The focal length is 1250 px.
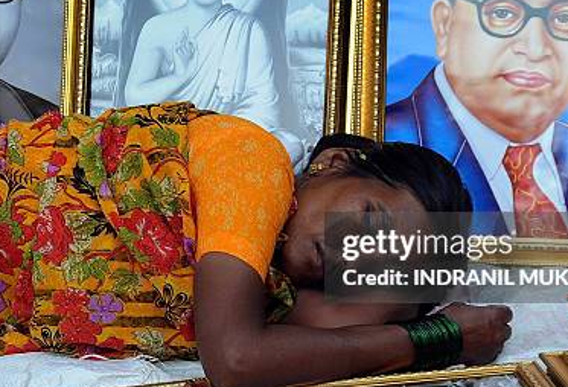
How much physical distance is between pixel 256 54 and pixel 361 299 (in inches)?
42.0

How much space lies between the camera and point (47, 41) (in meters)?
3.12

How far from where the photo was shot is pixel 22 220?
7.21ft

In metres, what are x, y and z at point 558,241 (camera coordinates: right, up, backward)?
(0.62, -0.11, -2.83)

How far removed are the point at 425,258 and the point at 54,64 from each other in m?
1.37

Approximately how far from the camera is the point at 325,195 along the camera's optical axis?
6.94 feet

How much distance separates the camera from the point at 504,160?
9.51 feet

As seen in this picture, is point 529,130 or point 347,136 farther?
point 529,130

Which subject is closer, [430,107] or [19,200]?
[19,200]

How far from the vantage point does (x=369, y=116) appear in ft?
9.68

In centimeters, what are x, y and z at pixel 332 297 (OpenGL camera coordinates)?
(8, -18, -213)

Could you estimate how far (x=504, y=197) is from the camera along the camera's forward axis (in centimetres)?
288

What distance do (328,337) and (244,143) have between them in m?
0.35

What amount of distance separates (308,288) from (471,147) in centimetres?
90

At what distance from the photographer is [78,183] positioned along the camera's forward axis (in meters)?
2.19

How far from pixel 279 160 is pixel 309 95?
0.95 m

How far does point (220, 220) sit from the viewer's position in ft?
6.56

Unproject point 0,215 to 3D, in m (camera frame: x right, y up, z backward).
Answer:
(-0.50, -0.04, -2.20)

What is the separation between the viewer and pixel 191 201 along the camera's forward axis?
2091mm

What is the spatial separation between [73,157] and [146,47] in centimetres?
86

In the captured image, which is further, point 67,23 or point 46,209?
point 67,23
